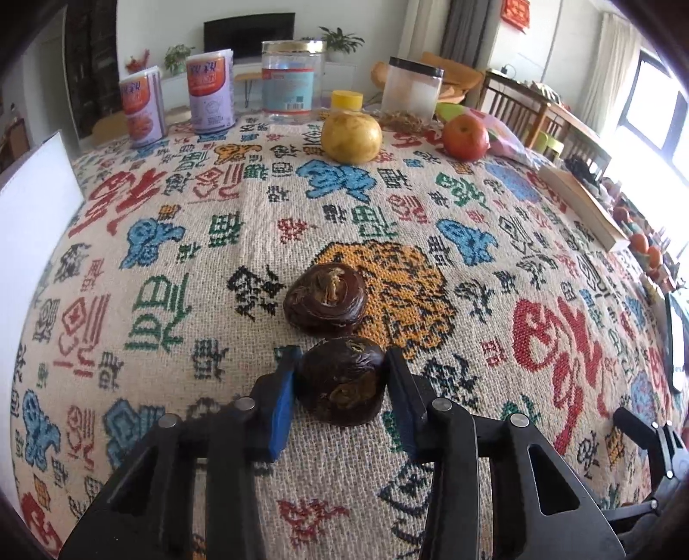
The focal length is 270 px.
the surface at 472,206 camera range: 23.6 cm
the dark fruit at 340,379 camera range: 9.8 cm
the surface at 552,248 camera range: 21.9 cm
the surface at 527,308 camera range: 16.6 cm
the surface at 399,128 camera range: 34.3 cm
